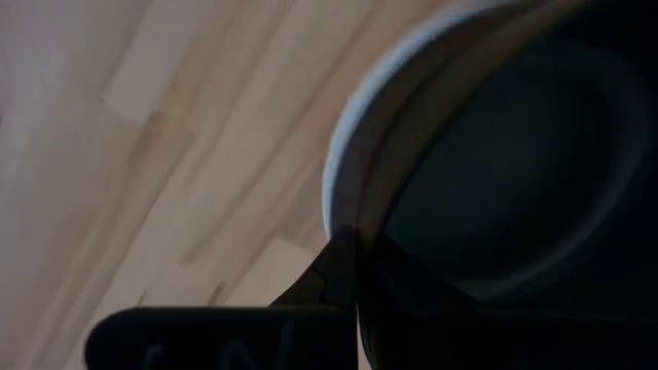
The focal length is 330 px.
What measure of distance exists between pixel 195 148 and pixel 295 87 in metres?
0.066

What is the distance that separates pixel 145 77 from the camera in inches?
6.71

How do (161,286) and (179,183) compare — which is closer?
(179,183)

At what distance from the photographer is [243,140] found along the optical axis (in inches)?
7.40

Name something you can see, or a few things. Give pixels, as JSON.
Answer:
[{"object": "white bowl", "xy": [339, 176]}]

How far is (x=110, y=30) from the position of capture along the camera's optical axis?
0.161 m

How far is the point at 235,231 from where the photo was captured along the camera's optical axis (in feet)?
0.687

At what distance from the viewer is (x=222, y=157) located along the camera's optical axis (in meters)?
0.190

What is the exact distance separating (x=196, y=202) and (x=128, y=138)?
0.167 ft

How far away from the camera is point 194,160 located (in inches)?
7.47

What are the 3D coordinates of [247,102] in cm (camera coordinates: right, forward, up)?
(-4.6, 18.0, 4.6)

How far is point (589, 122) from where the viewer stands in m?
0.145

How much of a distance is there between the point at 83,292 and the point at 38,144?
0.327 ft

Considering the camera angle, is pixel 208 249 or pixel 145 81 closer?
pixel 145 81

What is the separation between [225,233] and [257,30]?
12.0 centimetres

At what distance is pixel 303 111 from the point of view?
0.606 ft

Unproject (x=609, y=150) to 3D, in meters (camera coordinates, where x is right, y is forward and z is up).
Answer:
(0.126, 0.150, 0.017)

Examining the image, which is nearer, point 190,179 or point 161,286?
point 190,179
